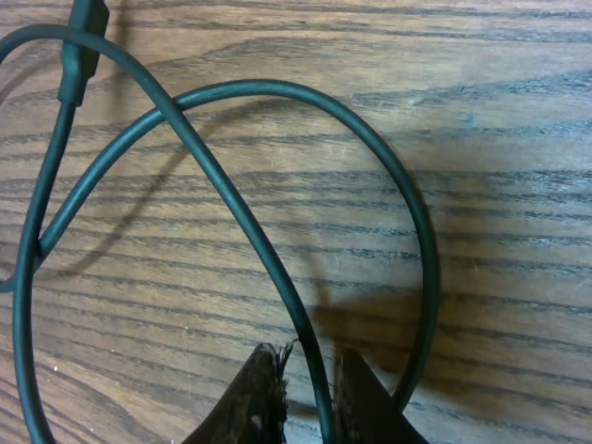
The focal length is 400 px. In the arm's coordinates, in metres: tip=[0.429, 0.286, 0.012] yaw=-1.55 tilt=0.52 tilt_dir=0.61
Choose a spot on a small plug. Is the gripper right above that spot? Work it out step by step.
Small plug: at (88, 17)
Where the gripper would land: (326, 354)
Error right in the image ≈ -0.073 m
Error up in the image ≈ 0.096 m
Image right, in the arm's axes = (cos(yaw), sin(yaw)) = (cos(-1.55), sin(-1.55)) = (0.021, -1.000)
Image up, in the arm's axes = (-sin(yaw), cos(yaw)) = (1.000, 0.021)
Move = error right × image right + error up × image up = -0.073 × (0.021, -1.000) + 0.096 × (1.000, 0.021) = (0.094, 0.075) m
New position = tip + move = (0.429, 0.286) + (0.094, 0.075) = (0.523, 0.361) m
Length of the move = √(0.094² + 0.075²) = 0.120 m
Lined up (within 0.02 m)? 0.120 ≥ 0.02, so no
